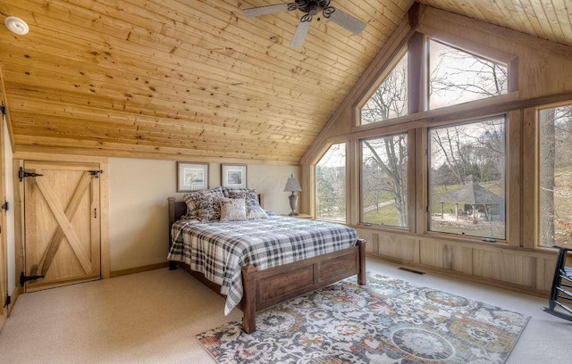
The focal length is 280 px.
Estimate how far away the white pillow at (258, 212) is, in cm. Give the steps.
Opposite edges: (246, 216), (268, 214)
Real size: about 33.9 cm
Size in the image = sqrt((268 - 246)^2 + (216 - 214)^2) = 22 px
Distance from the camera = focal length * real size / size in the image = 280 * 33.9 / 22 = 431.5 cm
